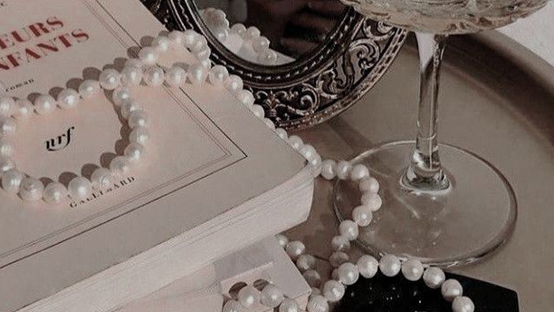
Prompt: How far off is the glass stem at column 428, row 119 from whoever took this picture? Use centimetres.
Response: 55

Prompt: What's the camera's distance to the glass foot base at column 434, row 213? Use centimetres.
Response: 56

Prompt: I want to know how far the point at column 91, row 160 is from the camera. Use centimetres.
Response: 49

Prompt: between the point at column 189, row 243 and the point at column 251, row 51 which is further from camera
Response: point at column 251, row 51

Prompt: Say how far the glass foot base at column 434, row 213 is from the glass stem at column 428, row 119. Use centimetres.
Response: 3

Prompt: Find the distance between the point at column 17, row 30 and the point at column 251, row 51. Use centimetres.
Response: 8

